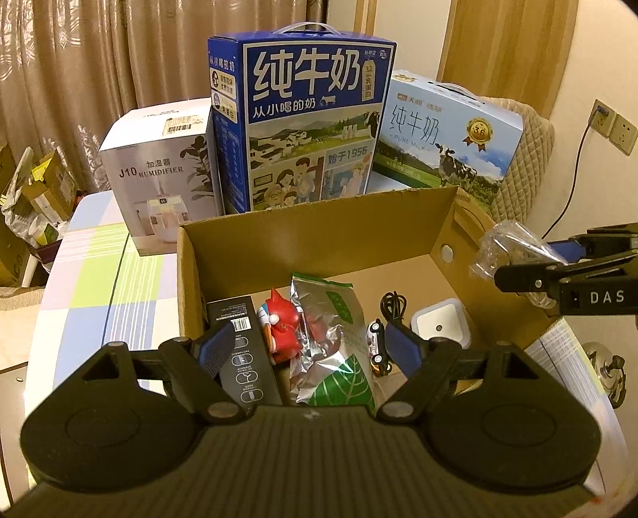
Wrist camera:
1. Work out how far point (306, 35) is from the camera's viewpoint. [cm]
26.3
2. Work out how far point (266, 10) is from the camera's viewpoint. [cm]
91.1
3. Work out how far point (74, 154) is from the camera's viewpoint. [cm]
103.7
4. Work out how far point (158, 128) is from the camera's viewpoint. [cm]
28.5
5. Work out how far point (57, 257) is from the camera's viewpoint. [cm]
36.7
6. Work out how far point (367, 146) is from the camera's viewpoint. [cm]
42.7
